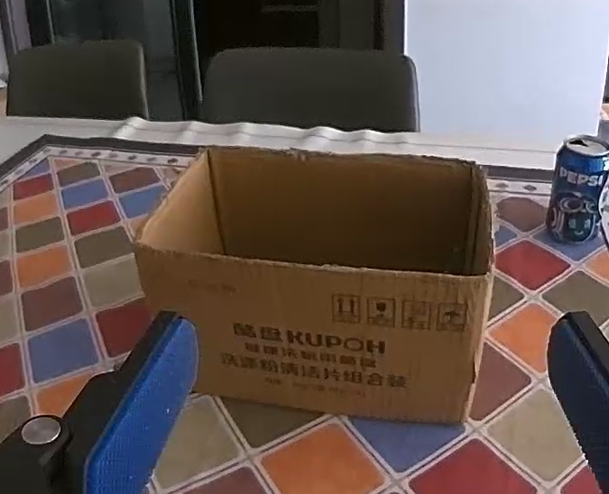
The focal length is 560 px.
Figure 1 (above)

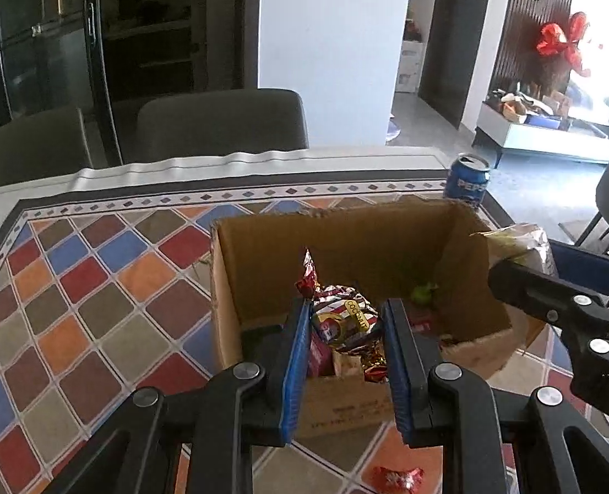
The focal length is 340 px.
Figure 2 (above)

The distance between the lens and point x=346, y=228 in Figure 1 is 477 mm.
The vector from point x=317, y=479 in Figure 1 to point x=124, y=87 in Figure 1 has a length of 910 mm.
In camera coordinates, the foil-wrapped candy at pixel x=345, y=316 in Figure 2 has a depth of 113 mm.
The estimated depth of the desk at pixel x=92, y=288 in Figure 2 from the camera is 395 mm.
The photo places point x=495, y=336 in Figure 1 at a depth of 467 mm.
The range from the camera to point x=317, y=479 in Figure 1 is 367 mm.
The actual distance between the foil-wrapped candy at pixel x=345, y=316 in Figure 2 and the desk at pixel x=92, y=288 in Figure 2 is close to 417 mm.
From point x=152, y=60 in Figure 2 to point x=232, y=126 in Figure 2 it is 2801 mm.
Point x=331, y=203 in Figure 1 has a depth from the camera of 466 mm.
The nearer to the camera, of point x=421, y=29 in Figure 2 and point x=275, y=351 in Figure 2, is point x=275, y=351 in Figure 2.
